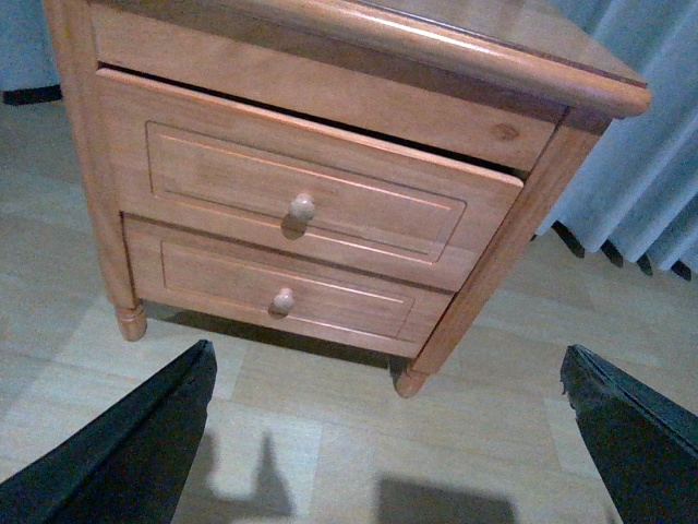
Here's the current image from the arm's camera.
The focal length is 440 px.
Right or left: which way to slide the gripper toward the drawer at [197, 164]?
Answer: left
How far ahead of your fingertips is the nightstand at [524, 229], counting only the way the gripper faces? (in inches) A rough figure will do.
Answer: approximately 11 in
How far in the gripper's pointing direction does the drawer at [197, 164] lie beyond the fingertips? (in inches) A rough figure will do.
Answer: approximately 12 in
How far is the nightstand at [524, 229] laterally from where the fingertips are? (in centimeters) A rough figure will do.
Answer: right 15 cm
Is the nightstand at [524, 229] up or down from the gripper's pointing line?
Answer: down
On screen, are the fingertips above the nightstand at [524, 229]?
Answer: no
